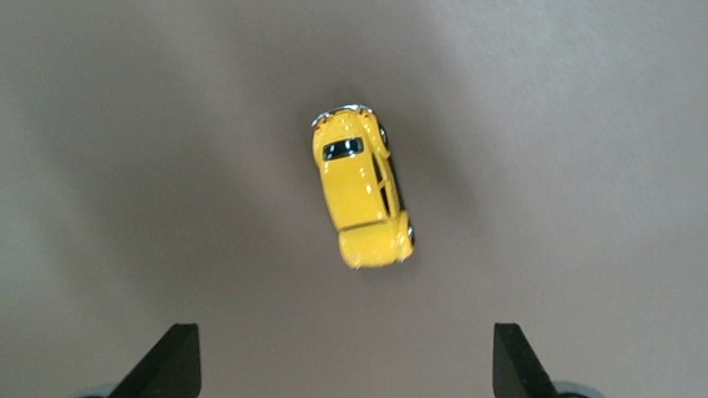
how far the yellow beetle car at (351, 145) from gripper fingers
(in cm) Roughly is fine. The gap is 15cm.
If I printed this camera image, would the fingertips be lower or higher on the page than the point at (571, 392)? In the camera image, the fingertips appear higher than the point at (571, 392).
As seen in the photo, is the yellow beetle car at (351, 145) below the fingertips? No.
